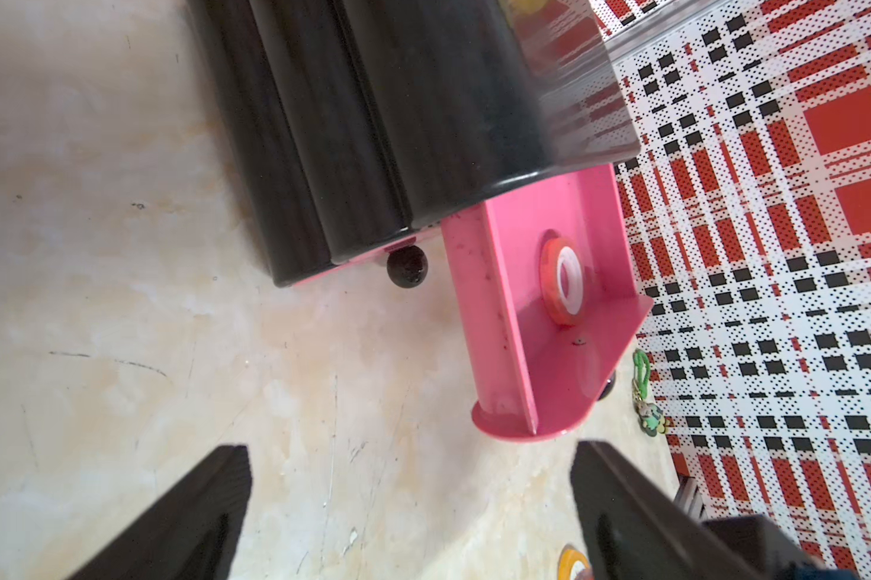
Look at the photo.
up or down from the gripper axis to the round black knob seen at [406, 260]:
down
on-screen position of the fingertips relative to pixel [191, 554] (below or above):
above
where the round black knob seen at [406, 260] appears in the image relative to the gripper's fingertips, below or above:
above
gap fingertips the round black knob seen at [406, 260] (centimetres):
19.4
